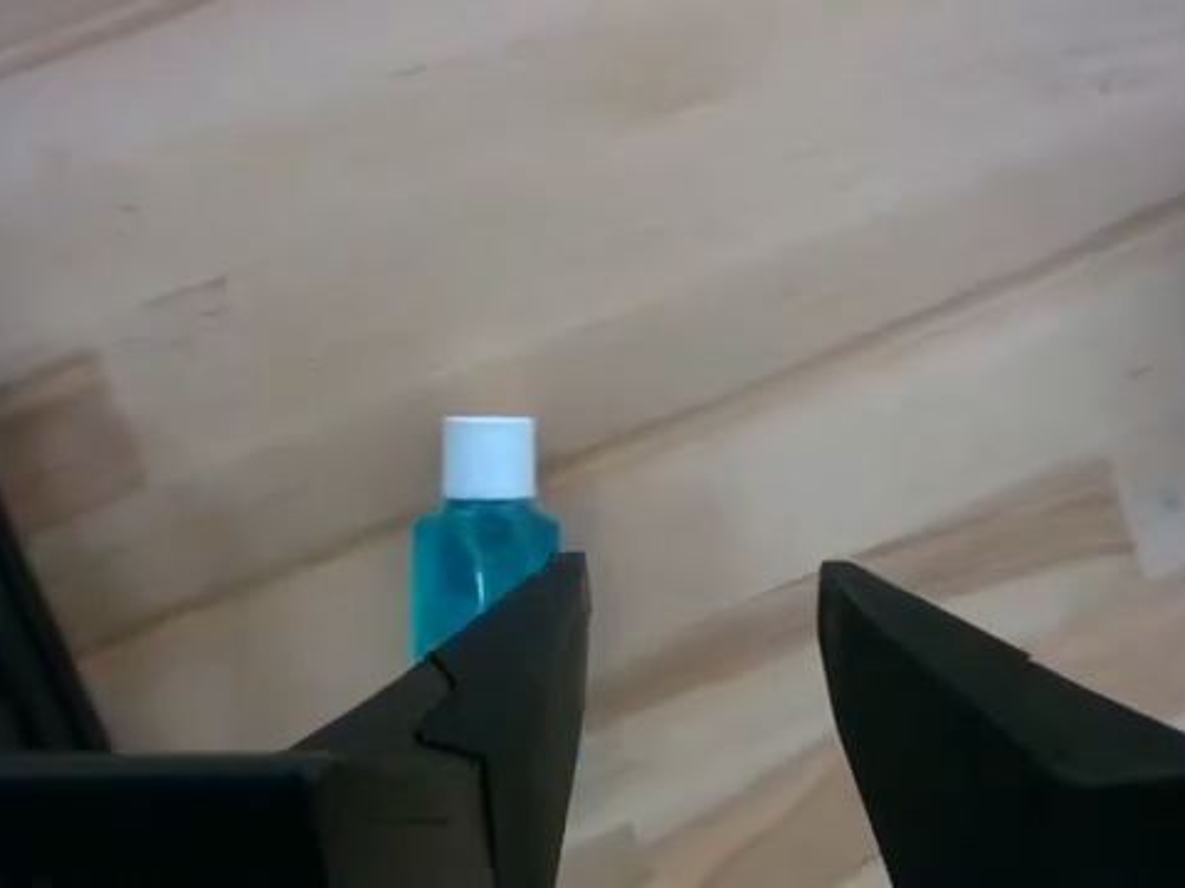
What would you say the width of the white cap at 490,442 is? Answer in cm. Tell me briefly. About 2.3 cm across.
